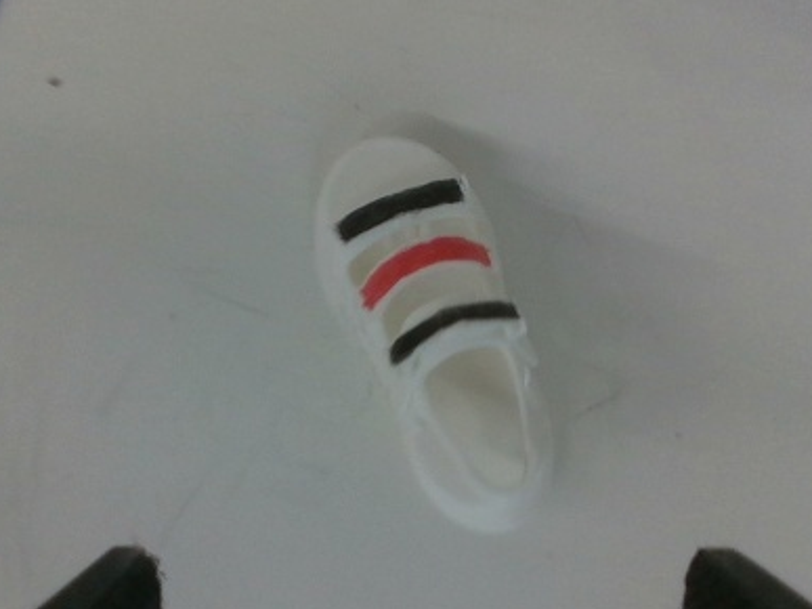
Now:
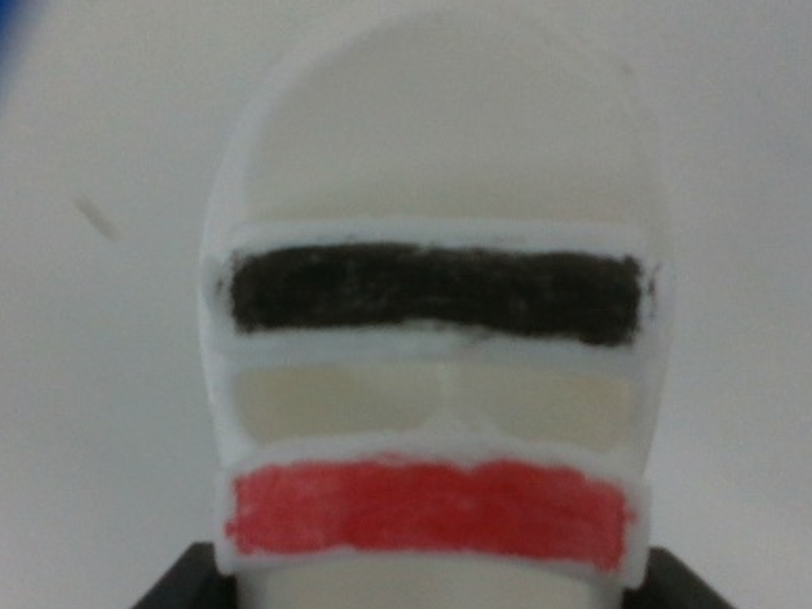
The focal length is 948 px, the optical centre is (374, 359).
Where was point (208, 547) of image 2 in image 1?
on the gripper
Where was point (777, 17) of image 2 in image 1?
out of view
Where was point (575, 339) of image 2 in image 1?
moved
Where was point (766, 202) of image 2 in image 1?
out of view
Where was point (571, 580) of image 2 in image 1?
moved
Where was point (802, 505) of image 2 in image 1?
[553, 157]
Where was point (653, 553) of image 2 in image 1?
on the gripper
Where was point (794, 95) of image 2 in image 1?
out of view
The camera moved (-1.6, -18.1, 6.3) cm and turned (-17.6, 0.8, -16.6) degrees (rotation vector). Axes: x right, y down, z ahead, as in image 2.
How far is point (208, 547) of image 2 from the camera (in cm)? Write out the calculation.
Match in image 1: it moves with the camera, so can't triangulate
Depth ≈ 11.6 cm
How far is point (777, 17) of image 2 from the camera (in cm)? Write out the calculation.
Match in image 1: out of view, so can't triangulate
Depth ≈ 20.7 cm
